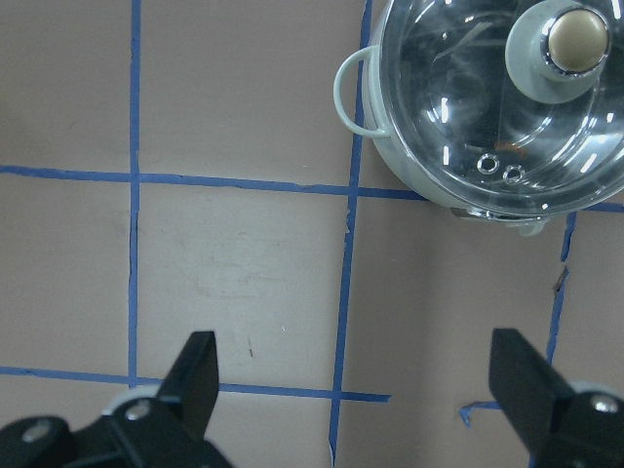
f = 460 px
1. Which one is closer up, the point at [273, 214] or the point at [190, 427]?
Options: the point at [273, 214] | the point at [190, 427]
the point at [190, 427]
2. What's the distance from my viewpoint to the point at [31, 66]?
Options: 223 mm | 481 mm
481 mm
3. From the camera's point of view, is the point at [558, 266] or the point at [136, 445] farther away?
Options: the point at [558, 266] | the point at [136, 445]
the point at [558, 266]
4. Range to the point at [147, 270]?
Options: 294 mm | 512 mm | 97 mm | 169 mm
512 mm
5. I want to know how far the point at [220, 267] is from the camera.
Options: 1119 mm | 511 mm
511 mm
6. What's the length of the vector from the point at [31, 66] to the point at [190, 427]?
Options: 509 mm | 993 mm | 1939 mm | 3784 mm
509 mm
